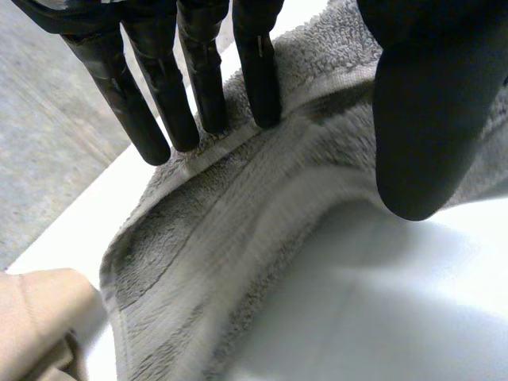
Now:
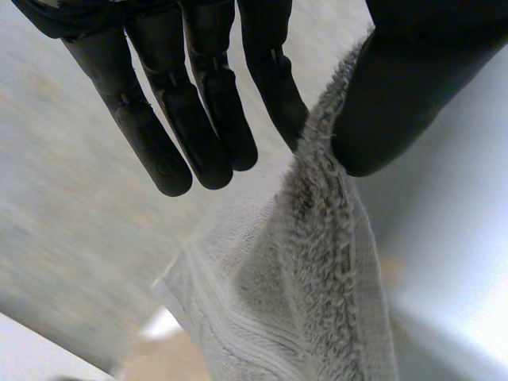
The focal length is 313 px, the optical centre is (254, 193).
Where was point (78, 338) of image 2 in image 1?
out of view
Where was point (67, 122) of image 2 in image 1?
out of view
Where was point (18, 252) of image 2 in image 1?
out of view
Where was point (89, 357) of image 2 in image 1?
out of view
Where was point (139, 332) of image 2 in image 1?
out of view
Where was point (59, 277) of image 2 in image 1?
out of view
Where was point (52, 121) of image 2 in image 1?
out of view
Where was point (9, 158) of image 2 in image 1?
out of view
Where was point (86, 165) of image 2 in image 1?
out of view
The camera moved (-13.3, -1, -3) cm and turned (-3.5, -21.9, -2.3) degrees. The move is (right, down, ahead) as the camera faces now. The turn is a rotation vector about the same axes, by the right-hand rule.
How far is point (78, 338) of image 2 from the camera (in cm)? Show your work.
In image 1: out of view, so can't triangulate
Depth by eye ≈ 55.5 cm
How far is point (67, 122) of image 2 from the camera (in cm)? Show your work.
In image 1: out of view, so can't triangulate
Depth by eye ≈ 51.2 cm
